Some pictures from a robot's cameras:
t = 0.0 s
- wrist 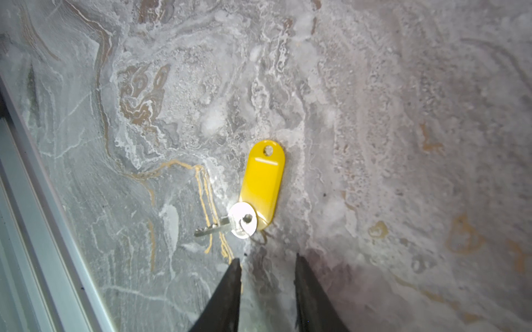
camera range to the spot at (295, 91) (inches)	4.3
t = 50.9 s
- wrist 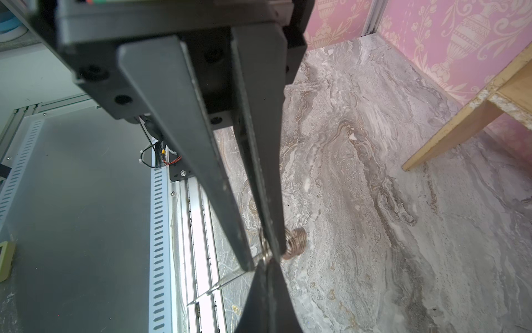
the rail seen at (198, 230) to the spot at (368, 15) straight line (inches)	35.7
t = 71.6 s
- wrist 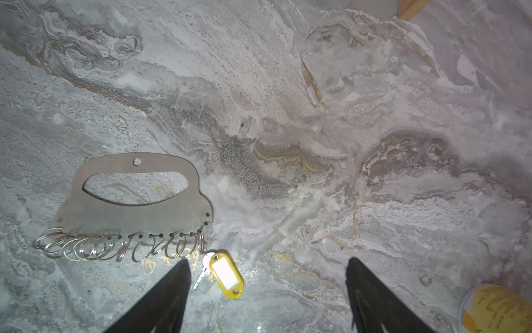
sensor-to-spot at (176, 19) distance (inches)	7.8
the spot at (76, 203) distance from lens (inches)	7.4
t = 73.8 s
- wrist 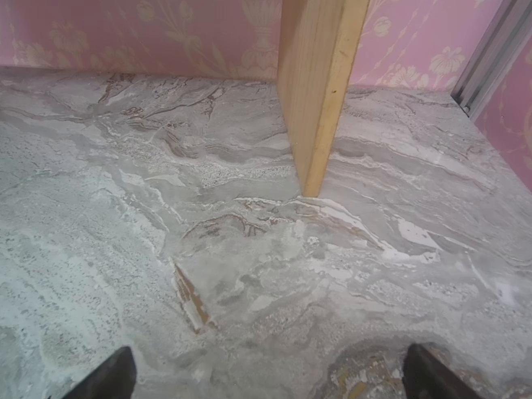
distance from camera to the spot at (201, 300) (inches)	7.3
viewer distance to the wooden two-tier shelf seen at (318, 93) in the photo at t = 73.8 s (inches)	7.6
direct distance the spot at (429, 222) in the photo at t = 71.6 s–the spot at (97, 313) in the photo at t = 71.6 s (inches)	14.4
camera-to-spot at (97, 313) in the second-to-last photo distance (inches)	7.4
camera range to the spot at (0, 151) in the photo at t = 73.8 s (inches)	10.7
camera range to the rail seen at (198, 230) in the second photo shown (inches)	15.6
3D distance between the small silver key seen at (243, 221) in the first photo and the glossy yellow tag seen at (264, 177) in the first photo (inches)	1.0
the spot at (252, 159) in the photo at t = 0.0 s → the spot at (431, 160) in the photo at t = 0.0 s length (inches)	3.5
